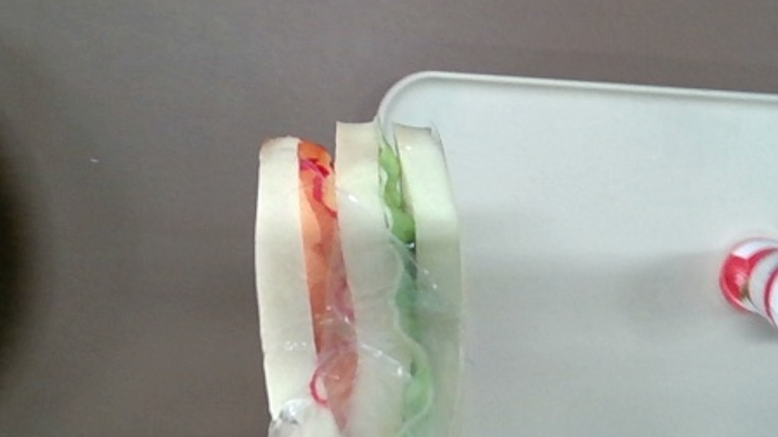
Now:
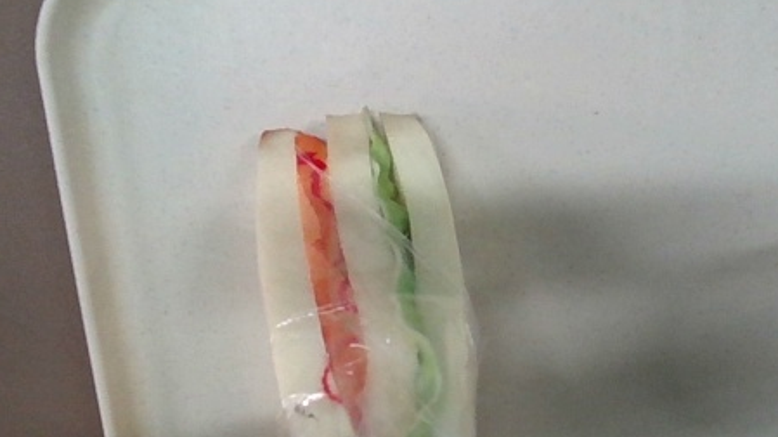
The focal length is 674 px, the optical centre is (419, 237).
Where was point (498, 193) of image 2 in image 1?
[570, 211]
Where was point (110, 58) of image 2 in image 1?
[405, 122]
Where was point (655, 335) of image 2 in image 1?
[631, 288]
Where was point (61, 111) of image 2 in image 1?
hidden
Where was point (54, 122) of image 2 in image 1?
hidden
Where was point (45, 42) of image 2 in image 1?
[384, 113]
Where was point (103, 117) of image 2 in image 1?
hidden
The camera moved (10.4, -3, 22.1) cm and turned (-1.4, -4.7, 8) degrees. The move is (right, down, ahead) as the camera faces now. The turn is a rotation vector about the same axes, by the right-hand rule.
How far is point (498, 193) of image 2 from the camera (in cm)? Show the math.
In image 1: (570, 211)
Lens distortion: small
Without the rotation = (570, 211) rotated by (1.4, 4.7, -8) degrees = (623, 169)
Disparity in x = 623 - 498 = 125 px
Pixels from centre = 623 - 419 = 204 px
Depth = (focal length * move right - pixels from centre * move ahead) / disparity = (674 * 10.4 - 204 * 22.1) / 125 = (7009.6 - 4508.4) / 125 = 2501.2 / 125 = 20.0 cm
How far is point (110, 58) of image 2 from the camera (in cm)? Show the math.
In image 1: (405, 122)
Lens distortion: small
Without the rotation = (405, 122) rotated by (1.4, 4.7, -8) degrees = (443, 104)
Disparity in x = 443 - 110 = 333 px
Pixels from centre = 443 - 419 = 24 px
Depth = (focal length * move right - pixels from centre * move ahead) / disparity = (674 * 10.4 - 24 * 22.1) / 333 = (7009.6 - 530.4) / 333 = 6479.2 / 333 = 19.5 cm
